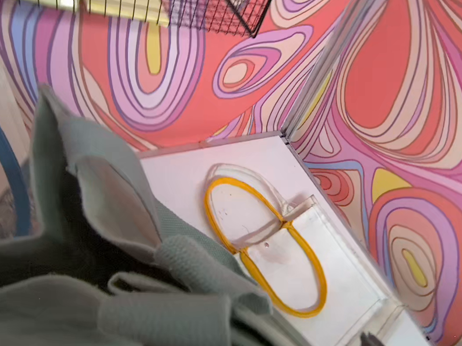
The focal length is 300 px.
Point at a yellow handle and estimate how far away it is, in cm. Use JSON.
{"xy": [234, 182], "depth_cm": 73.0}
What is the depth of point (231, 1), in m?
0.563
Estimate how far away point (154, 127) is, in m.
0.678
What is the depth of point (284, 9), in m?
0.644
